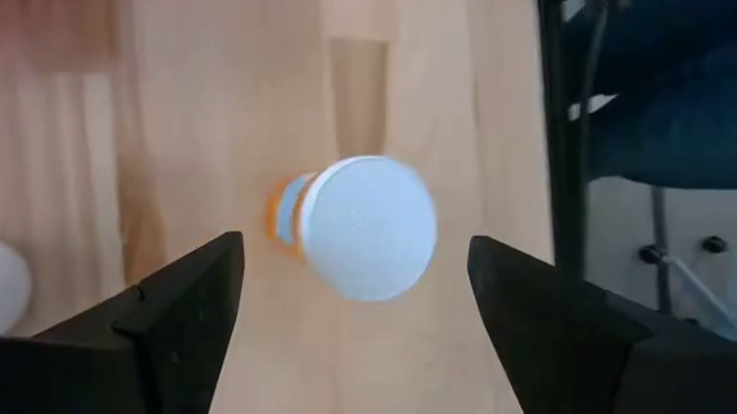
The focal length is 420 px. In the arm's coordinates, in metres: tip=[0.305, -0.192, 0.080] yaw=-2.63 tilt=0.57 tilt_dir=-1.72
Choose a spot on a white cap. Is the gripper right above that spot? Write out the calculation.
White cap: pixel (367, 225)
Going straight down, the gripper lands at: (333, 253)
Offset right in the picture ≈ 0.011 m
Offset up in the picture ≈ 0.008 m
Picture right, in the arm's axes = (cos(yaw), sin(yaw)) = (cos(-2.63), sin(-2.63)) = (-0.872, -0.490)
Picture up, in the arm's axes = (-sin(yaw), cos(yaw)) = (0.490, -0.872)
Move = offset right × picture right + offset up × picture up = 0.011 × (-0.872, -0.490) + 0.008 × (0.490, -0.872) = (-0.006, -0.012) m
New position = tip + move = (0.305, -0.192) + (-0.006, -0.012) = (0.299, -0.204) m
Distance to move = √((-0.006)² + (-0.012)²) = 0.013 m
Lined up (within 0.02 m)? 0.013 < 0.02, so yes
